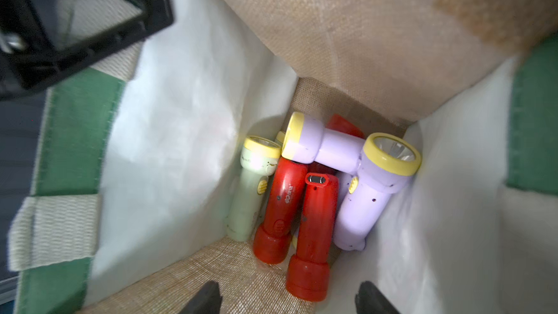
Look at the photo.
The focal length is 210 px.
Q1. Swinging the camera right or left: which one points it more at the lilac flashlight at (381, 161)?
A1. right

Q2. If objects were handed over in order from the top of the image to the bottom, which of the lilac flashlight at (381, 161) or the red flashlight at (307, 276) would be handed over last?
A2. the red flashlight

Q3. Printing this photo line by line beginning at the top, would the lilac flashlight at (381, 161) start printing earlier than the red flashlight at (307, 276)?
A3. yes

